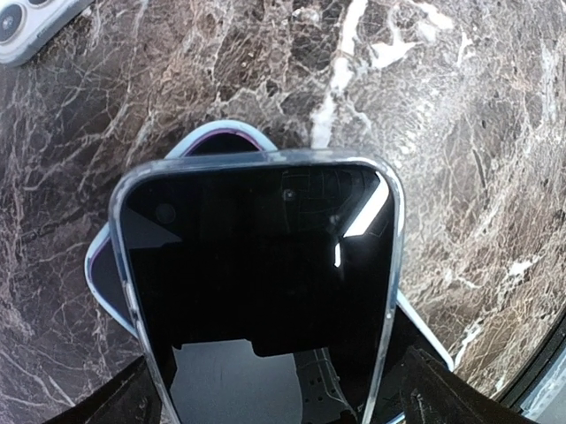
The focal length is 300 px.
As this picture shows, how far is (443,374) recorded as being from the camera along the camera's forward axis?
70mm

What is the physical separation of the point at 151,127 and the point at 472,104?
117mm

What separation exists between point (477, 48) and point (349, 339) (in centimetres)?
12.1

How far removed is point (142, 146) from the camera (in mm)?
88

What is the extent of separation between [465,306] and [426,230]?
50 millimetres

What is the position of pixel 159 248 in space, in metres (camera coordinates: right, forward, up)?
(-0.029, 0.071, -0.009)

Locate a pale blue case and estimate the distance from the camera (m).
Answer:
(104, 274), 0.084 m

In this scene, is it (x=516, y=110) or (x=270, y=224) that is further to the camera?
(x=516, y=110)

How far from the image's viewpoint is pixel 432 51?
0.297 feet

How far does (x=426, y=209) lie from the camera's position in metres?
0.10

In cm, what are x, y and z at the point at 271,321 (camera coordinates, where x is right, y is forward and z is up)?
(-0.1, 8.0, -3.0)

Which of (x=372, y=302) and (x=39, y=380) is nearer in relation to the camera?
(x=372, y=302)

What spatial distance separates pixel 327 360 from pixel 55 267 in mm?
104

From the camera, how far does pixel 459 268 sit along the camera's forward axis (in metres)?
0.11

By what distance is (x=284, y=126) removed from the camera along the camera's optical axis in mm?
92

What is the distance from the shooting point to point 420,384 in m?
0.08

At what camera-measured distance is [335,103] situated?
9.2 centimetres
